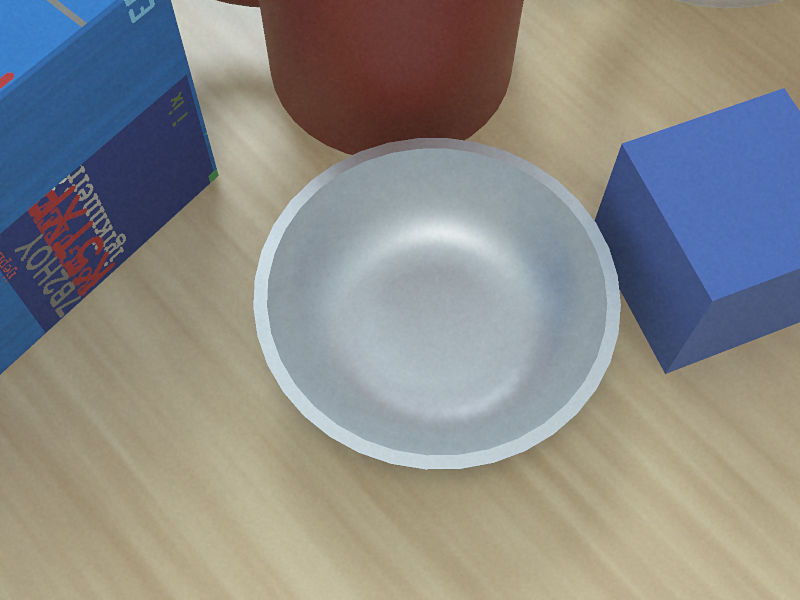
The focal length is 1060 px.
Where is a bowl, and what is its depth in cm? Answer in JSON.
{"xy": [437, 303], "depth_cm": 25.6}
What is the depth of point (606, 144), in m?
0.281
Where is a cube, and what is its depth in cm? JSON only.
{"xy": [709, 229], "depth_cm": 22.3}
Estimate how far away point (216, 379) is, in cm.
25.2
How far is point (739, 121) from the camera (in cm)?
23.5
